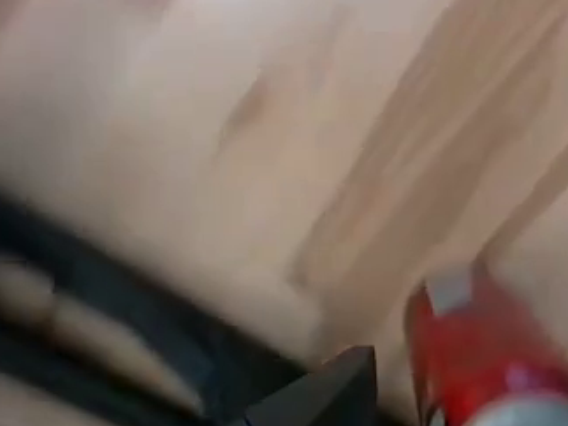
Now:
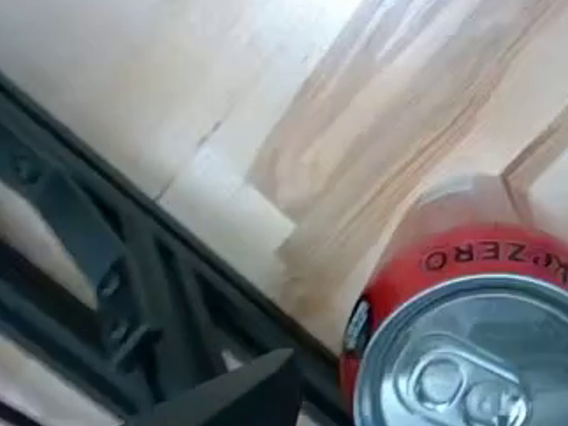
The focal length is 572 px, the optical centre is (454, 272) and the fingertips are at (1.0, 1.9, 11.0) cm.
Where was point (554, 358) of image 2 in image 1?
out of view
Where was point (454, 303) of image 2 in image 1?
[498, 416]
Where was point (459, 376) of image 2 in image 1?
out of view
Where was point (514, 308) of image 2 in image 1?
[530, 412]
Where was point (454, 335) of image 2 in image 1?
out of view
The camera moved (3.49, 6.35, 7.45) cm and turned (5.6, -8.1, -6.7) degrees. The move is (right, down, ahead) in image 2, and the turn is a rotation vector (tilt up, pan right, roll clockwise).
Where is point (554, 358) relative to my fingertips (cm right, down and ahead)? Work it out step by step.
Match in image 1: out of view, so can't triangulate
Depth ≈ 11.3 cm
Right of the camera = (x - centre x) × depth / focal length = (554 - 454) × 11.3 / 572 = 2.0 cm
Down from the camera = (y - centre y) × depth / focal length = (358 - 272) × 11.3 / 572 = 1.7 cm
From the fingertips = (right, down, depth) - fingertips = (2.0, 1.7, 11.3) - (1.0, 1.9, 11.0) = (1.0, -0.2, 0.3) cm
If I closed now, would that point be between the fingertips? yes
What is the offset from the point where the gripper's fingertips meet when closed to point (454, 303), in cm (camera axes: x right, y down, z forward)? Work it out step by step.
Match in image 1: (498, 416)
Lens distortion: small
With the camera's turn undone = (498, 416) rotated by (-5.6, 8.1, 6.7) degrees = (562, 490)
Parallax in y = 490 - 303 = 187 px
Pixels from centre = 490 - 272 = 218 px
Depth = (focal length × move down - pixels from centre × move ahead) / parallax = (572 × 6.35 - 218 × 7.45) / 187 = (3632.2 - 1624.1) / 187 = 2008.1 / 187 = 10.7 cm
Right of the camera = (x - centre x) × depth / focal length = (454 - 454) × 10.7 / 572 = 0.0 cm
Down from the camera = (y - centre y) × depth / focal length = (303 - 272) × 10.7 / 572 = 0.6 cm
From the fingertips = (right, down, depth) - fingertips = (0.0, 0.6, 10.7) - (1.0, 1.9, 11.0) = (-1.0, -1.3, -0.3) cm
If I closed now, would that point be between the fingertips? maybe
